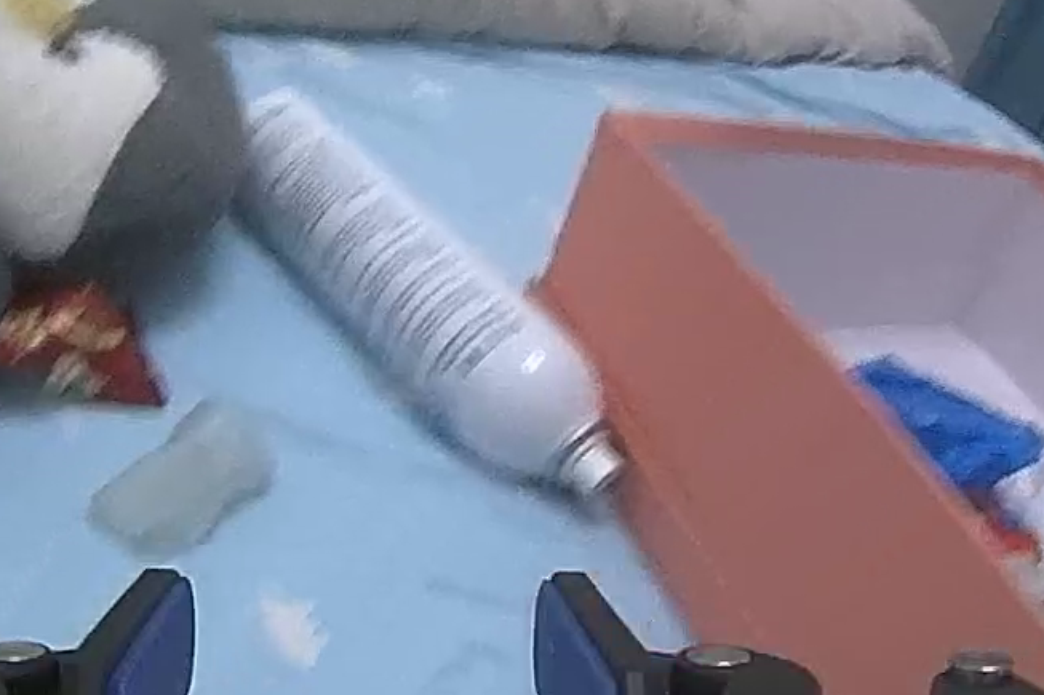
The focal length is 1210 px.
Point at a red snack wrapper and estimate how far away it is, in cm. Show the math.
Pixel: (74, 350)
Endpoints: (70, 399), (89, 281)
Size in the image = sqrt((89 - 70)**2 + (399 - 281)**2) = 120 px
Real size ~ 4.3 cm
Depth = focal length * real size / size in the image = 1210 * 4.3 / 120 = 43.4 cm
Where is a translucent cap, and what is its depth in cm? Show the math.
Pixel: (184, 472)
Endpoints: (154, 448), (221, 525)
Size in the image = sqrt((221 - 154)**2 + (525 - 448)**2) = 102 px
Real size ~ 3.6 cm
Depth = focal length * real size / size in the image = 1210 * 3.6 / 102 = 42.7 cm
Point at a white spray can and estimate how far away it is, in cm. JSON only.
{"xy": [419, 294], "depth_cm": 46.2}
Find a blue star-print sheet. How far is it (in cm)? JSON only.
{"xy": [370, 678], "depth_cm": 36.4}
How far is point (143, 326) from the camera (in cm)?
46.7
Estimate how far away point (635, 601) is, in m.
0.417
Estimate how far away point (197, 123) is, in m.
0.444
